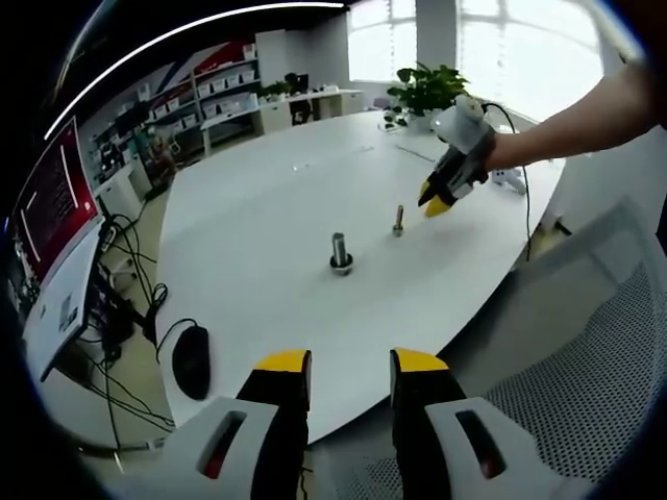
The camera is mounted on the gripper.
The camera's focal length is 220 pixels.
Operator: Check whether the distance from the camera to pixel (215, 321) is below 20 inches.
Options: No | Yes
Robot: Yes
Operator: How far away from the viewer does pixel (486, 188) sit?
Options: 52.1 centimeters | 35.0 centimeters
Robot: 52.1 centimeters
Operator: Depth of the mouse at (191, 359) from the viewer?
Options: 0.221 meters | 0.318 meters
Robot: 0.221 meters
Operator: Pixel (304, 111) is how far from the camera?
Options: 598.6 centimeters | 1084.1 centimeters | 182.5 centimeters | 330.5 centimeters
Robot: 330.5 centimeters
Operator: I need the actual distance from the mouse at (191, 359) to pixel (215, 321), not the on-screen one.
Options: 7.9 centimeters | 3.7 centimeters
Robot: 7.9 centimeters
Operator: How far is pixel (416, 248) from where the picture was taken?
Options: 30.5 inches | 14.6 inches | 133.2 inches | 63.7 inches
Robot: 14.6 inches
